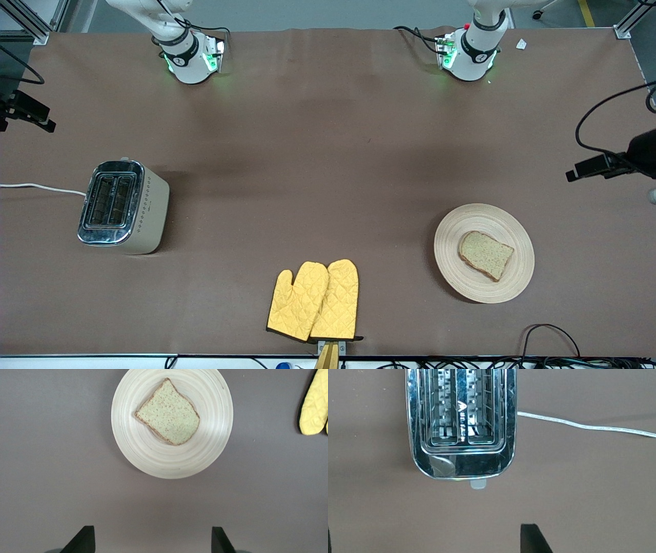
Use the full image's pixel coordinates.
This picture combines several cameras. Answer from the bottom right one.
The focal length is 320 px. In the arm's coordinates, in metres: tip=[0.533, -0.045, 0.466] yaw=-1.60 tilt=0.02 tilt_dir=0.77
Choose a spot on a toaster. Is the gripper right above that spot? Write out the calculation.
Toaster: at (462, 402)
Going straight down, the gripper lands at: (440, 433)
Offset right in the picture ~ 0.032 m
Offset up in the picture ~ 0.044 m
Picture right, in the arm's axes = (cos(yaw), sin(yaw)) = (cos(-1.60), sin(-1.60)) = (-0.029, -1.000)
Picture up, in the arm's axes = (-sin(yaw), cos(yaw)) = (1.000, -0.029)
Move = offset right * picture right + offset up * picture up = 0.032 * (-0.029, -1.000) + 0.044 * (1.000, -0.029) = (0.043, -0.033) m
Goal = tip + move = (0.533, -0.045) + (0.043, -0.033) = (0.576, -0.078) m
Length of the move = sqrt(0.043**2 + (-0.033)**2) = 0.054 m
Lined up (within 0.02 m)? 0.054 >= 0.02, so no
